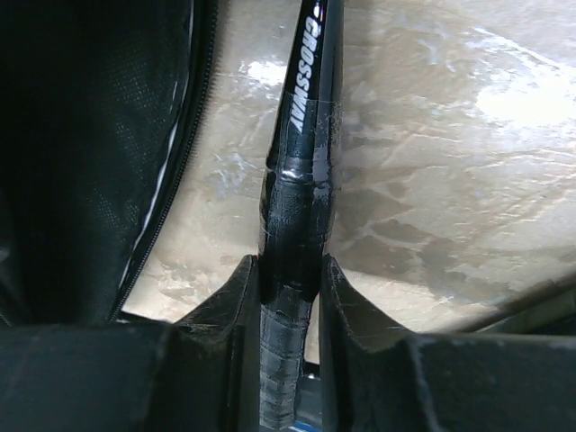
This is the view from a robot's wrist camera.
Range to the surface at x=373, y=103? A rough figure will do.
0.11 m.

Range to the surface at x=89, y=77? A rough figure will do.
0.12 m.

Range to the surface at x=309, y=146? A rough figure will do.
0.10 m.

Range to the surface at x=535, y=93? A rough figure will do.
0.10 m.

